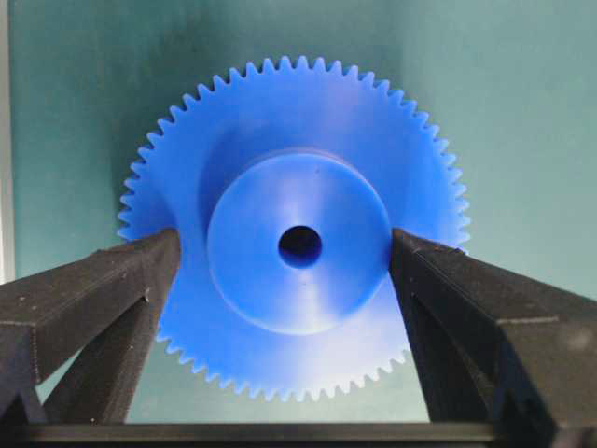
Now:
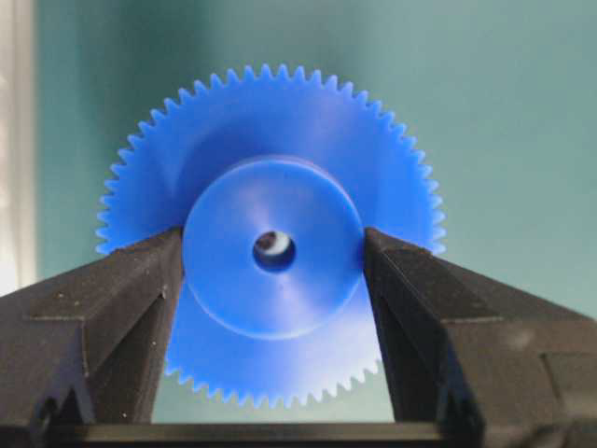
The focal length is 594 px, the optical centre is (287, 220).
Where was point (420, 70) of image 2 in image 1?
out of view
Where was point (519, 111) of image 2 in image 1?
out of view
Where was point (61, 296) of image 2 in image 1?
on the gripper
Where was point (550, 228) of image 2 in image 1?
out of view
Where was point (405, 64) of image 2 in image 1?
out of view
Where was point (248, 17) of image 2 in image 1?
out of view
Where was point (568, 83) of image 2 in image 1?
out of view
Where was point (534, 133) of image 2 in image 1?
out of view
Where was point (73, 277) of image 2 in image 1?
on the gripper
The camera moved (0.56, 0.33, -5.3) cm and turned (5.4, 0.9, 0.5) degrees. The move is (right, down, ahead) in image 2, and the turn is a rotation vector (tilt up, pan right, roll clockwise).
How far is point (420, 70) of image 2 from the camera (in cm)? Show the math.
Same point in image 1: out of view, so can't triangulate
Depth ≈ 20.8 cm
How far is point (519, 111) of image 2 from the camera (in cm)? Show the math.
Same point in image 1: out of view, so can't triangulate
Depth ≈ 21.6 cm
